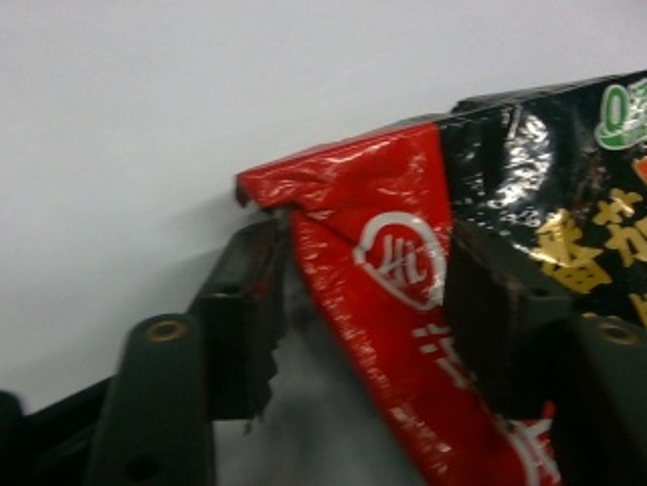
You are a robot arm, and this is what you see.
The depth of the surface at column 631, row 29 is 21.0cm.
Measured in 3D, the distance from the surface at column 589, row 187 to the surface at column 645, row 250 is 2.2cm.
The surface at column 67, row 434 is at a depth of 6.3cm.
Along the camera's viewing axis, the surface at column 589, row 187 is 12.4cm out.
The z-distance from the camera to the surface at column 530, row 69 is 18.4cm.
Measured from the camera, the farther of the surface at column 340, row 45 and the surface at column 217, row 165 is the surface at column 340, row 45.
